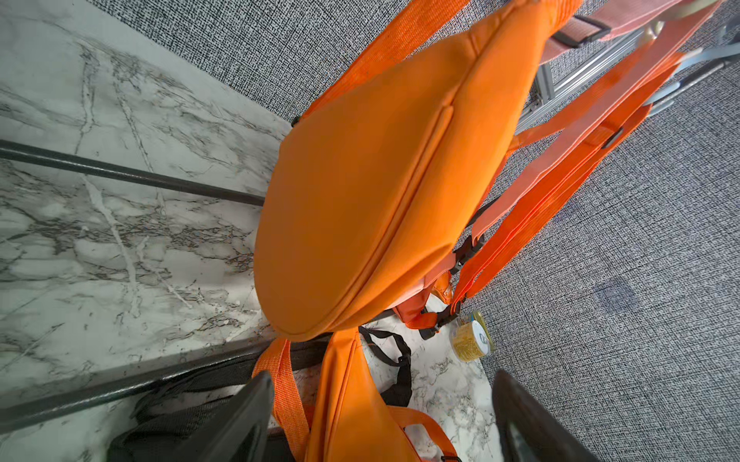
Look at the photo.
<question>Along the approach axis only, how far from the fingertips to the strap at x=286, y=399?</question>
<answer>3.6 inches.</answer>
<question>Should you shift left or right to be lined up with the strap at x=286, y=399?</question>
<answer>Left.</answer>
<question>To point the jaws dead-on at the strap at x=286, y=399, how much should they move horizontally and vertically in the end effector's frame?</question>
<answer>3.5 inches to the left / 6.1 inches down.</answer>
